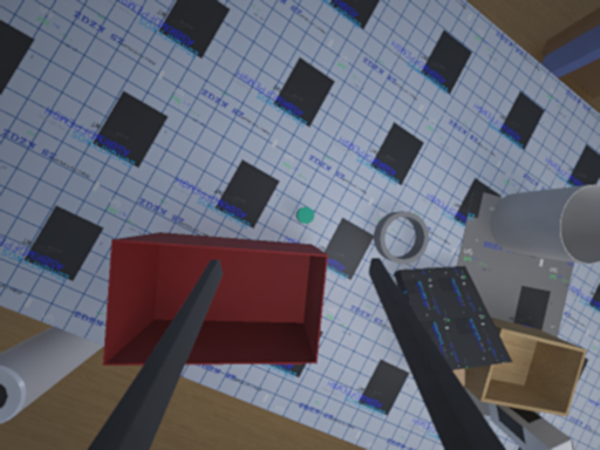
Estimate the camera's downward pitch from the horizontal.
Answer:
81°.
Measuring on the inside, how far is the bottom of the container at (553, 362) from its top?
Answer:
6.3 centimeters.
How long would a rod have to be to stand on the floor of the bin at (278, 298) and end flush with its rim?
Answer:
10.1 centimeters.
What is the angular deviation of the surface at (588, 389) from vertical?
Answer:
90°.
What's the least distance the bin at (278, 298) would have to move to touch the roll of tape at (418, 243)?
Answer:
11.6 centimeters.
